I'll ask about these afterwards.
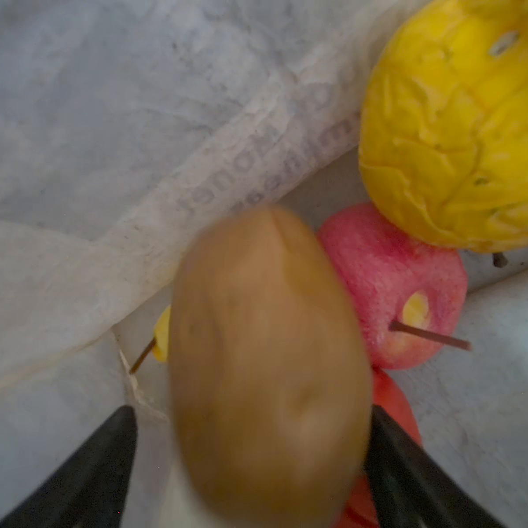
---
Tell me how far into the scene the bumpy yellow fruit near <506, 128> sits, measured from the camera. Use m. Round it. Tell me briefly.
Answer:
Approximately 0.06 m.
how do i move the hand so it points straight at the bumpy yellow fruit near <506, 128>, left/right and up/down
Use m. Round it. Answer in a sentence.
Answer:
Translate 0.05 m right and 0.08 m up.
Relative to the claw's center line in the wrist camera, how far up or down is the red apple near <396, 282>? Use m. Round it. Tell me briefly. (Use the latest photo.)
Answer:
0.04 m up in the wrist view.
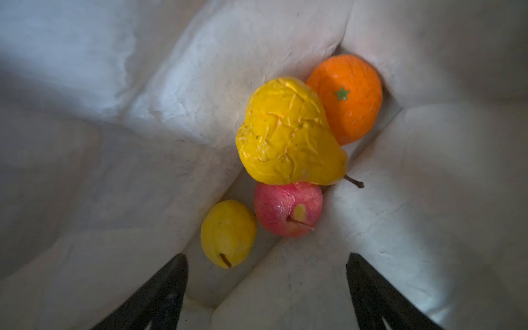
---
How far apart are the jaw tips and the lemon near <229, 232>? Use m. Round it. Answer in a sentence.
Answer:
I'd put it at 0.08 m.
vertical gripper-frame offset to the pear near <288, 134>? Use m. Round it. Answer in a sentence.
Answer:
Jog 0.05 m up.
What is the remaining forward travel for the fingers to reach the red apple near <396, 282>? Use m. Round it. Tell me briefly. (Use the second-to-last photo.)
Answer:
Approximately 0.02 m.
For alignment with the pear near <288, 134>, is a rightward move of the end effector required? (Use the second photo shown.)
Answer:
Yes.
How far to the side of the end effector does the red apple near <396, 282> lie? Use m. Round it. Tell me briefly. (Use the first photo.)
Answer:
Should be 0.05 m right.
